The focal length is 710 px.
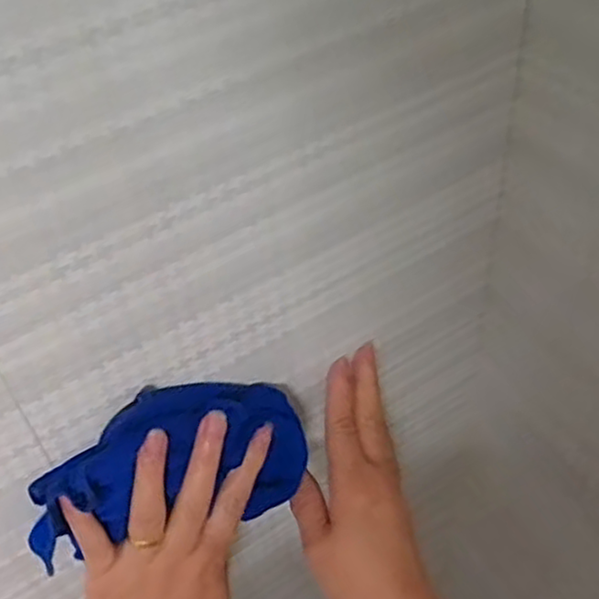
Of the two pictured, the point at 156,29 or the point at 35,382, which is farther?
the point at 35,382

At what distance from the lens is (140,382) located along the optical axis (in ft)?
1.17

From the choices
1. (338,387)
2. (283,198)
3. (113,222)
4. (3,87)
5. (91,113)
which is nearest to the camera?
(3,87)

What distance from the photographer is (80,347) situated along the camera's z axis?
0.32 m

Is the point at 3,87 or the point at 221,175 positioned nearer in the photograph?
the point at 3,87

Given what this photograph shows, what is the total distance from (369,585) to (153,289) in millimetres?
196

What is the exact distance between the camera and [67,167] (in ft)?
0.86

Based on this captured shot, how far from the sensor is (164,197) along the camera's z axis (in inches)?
11.70

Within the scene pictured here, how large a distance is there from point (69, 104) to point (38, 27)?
0.096 feet

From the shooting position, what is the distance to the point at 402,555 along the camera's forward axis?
15.56 inches

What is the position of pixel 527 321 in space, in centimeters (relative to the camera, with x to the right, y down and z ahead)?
(14.9, 1.4, 47.7)

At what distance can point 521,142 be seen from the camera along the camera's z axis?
15.78 inches

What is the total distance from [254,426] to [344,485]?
0.193ft

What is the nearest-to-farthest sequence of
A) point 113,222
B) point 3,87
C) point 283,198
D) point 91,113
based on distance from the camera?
point 3,87 < point 91,113 < point 113,222 < point 283,198

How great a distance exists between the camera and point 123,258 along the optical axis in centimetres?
30.2

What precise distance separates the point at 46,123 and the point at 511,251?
0.31 m

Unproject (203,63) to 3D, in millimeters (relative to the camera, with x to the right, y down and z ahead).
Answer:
(-37, -92, 271)

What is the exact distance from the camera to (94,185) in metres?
0.27

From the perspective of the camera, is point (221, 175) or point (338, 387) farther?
point (338, 387)

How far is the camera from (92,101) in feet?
0.83

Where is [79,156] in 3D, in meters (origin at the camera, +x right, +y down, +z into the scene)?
(-0.083, -0.054, 0.262)

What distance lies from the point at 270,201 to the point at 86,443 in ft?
0.50

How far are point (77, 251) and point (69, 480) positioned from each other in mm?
125
